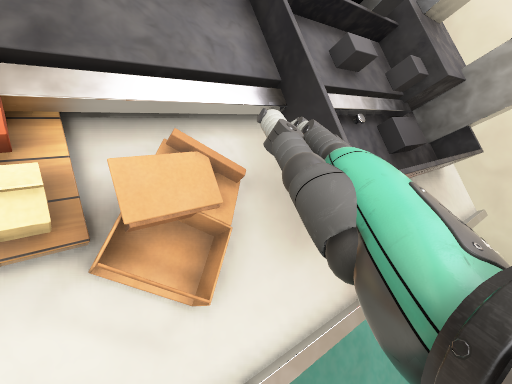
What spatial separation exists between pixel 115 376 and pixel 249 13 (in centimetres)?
61.6

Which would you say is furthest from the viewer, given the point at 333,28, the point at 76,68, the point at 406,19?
the point at 406,19

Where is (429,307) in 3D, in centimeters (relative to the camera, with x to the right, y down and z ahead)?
(4.1, 2.7, 6.6)

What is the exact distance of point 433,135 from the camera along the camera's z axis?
952 mm

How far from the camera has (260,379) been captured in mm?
354

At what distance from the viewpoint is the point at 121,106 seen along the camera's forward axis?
1.173 feet

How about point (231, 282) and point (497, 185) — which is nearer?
point (231, 282)

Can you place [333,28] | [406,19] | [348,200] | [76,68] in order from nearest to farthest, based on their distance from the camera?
1. [348,200]
2. [76,68]
3. [333,28]
4. [406,19]

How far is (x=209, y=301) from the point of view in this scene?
0.31 metres

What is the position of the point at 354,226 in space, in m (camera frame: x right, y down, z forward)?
(0.034, 0.012, 0.094)

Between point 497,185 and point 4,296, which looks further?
point 497,185

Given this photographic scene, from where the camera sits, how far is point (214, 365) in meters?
0.35

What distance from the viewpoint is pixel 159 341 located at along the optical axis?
12.72 inches

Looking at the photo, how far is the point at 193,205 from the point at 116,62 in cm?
20.7

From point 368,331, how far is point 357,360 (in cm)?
18.6

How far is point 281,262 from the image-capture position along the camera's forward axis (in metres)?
0.46

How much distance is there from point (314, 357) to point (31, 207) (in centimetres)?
39.5

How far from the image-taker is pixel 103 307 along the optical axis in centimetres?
30.5

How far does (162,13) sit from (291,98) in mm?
249

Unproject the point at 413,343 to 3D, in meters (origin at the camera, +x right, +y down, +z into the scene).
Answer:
(0.038, 0.036, 0.066)

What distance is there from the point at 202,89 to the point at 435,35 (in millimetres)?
806

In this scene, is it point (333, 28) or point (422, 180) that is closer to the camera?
point (333, 28)

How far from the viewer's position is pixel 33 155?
0.983 feet
